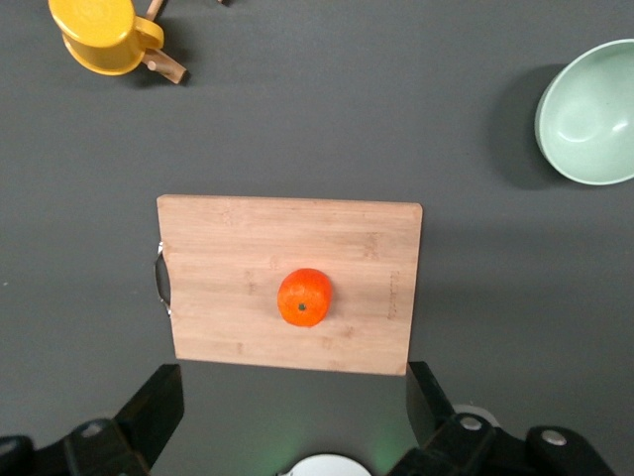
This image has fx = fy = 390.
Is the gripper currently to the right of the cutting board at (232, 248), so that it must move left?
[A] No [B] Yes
B

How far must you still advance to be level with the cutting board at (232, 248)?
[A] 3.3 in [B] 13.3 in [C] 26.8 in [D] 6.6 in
B

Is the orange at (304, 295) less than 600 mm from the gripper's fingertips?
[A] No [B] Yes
B

